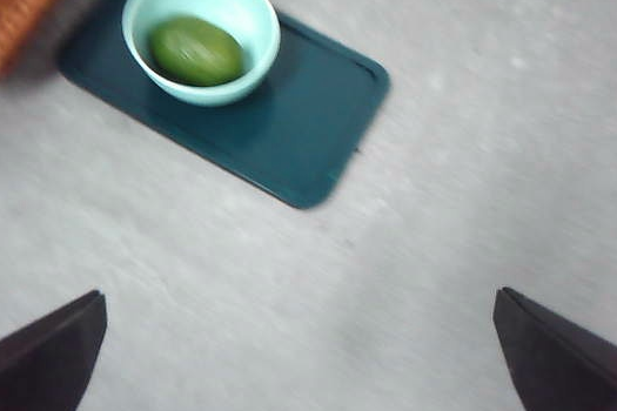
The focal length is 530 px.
Q1. To tow the dark green oval avocado further from the centre of the photo, which side of it should the rope be tied to, left or right?
A) left
B) right
A1. A

Q2. If this photo were flipped top to bottom, which half would the dark green oval avocado appear in, right or left?
A) right
B) left
A2. B

